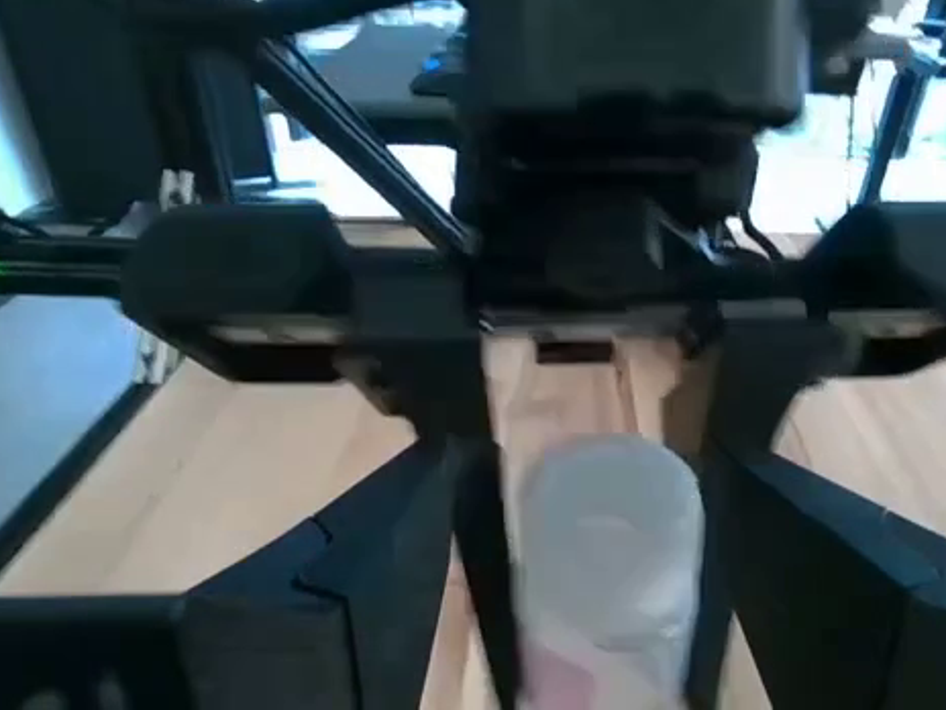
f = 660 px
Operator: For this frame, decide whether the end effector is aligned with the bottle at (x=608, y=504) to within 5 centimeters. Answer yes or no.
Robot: yes
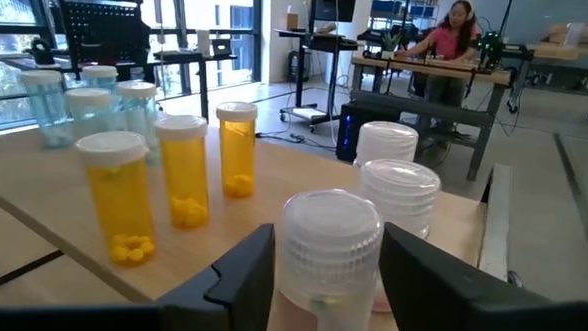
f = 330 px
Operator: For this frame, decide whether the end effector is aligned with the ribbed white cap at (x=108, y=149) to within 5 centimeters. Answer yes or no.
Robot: no
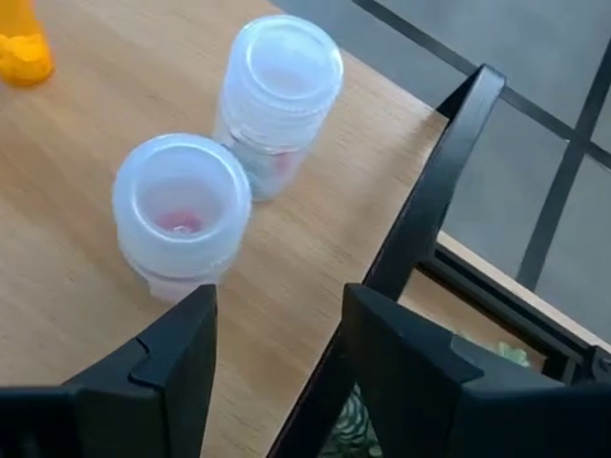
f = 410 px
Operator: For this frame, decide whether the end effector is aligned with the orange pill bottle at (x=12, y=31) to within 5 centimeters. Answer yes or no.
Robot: no
